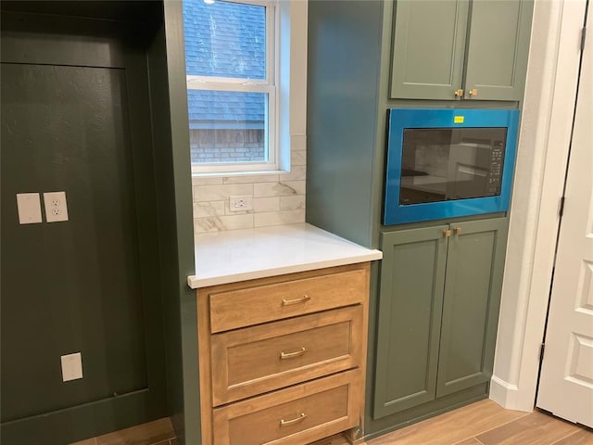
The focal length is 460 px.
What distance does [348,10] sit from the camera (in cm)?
195

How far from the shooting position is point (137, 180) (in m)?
2.03

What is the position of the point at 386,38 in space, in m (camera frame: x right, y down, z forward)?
(0.35, -0.71, 1.78)

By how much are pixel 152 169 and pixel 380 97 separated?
1.02m

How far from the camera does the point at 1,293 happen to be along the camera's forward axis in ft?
6.18

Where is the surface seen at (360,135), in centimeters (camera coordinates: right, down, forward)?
(27, -36, 194)

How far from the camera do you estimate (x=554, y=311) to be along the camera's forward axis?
226 cm

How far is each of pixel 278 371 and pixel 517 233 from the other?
133 cm

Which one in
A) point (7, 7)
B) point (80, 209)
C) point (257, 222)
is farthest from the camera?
point (257, 222)

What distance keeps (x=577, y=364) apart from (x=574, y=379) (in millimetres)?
84

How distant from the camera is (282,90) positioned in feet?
7.77

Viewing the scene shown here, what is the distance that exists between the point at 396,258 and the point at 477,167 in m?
0.58

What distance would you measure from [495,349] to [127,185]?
199 cm

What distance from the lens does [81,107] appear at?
1.89 m

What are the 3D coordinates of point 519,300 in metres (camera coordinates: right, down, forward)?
(1.09, 0.38, 2.27)

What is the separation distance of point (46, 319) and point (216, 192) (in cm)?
92

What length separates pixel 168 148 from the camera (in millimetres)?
1636

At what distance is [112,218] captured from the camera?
2.03 meters

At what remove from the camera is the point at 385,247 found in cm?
196

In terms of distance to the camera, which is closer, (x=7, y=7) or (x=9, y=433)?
(x=7, y=7)

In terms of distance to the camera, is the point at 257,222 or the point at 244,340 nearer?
the point at 244,340

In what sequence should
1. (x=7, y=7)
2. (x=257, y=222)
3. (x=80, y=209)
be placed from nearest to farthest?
(x=7, y=7), (x=80, y=209), (x=257, y=222)
